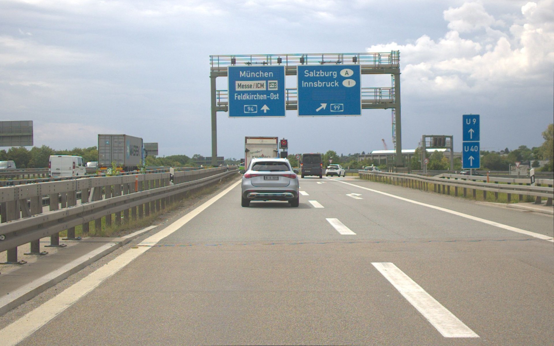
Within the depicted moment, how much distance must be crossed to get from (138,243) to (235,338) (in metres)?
9.41

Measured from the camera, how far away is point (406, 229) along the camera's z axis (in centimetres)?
2176

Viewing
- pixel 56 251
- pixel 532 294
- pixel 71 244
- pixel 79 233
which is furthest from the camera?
pixel 79 233

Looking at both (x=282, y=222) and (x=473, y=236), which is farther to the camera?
(x=282, y=222)

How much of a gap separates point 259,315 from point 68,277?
11.5ft

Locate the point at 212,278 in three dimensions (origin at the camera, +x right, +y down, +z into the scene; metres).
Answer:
(-0.78, 1.36, 12.32)

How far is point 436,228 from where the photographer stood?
70.9ft

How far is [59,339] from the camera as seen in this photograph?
8.30 m

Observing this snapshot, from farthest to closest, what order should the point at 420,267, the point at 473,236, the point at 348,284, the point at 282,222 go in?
the point at 282,222
the point at 473,236
the point at 420,267
the point at 348,284

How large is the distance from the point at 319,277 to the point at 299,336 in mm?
4051

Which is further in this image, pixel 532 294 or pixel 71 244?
pixel 71 244

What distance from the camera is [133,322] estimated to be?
9.19 metres

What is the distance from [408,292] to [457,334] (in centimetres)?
261

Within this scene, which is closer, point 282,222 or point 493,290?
point 493,290

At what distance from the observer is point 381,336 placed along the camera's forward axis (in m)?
8.45

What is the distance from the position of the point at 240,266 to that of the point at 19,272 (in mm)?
3075

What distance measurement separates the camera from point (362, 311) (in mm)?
9862

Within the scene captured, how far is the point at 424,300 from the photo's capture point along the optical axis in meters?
10.7

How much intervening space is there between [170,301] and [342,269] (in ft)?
11.8

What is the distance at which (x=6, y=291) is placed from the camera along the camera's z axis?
10632mm

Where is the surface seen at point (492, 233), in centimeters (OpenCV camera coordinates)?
(446, 130, 2030)

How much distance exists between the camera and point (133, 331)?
8.66m

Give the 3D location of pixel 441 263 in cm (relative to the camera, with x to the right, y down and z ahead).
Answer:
(241, 136, 1431)
